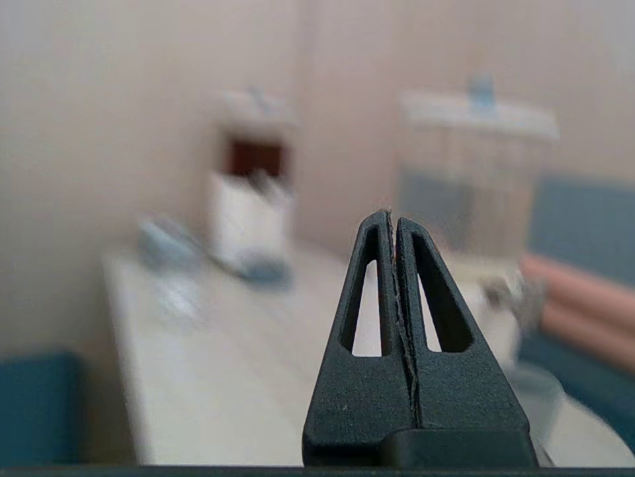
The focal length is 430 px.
Along the camera's viewing axis, the spot at column 77, row 359 is 1.33 m out.
The spot at column 254, row 36 appears at a camera distance of 1.26 m.
Measured from the camera, the spot at column 273, row 30 is 1.28 m away.
The spot at column 551, row 328 sits 1.40 m from the camera.
The distance from the camera to the spot at column 233, row 326 comes out to 0.97 m.
In this image, the depth of the spot at column 235, row 307 is roughly 1.07 m.
From the lens, the spot at column 156, row 32 is about 1.20 m away.
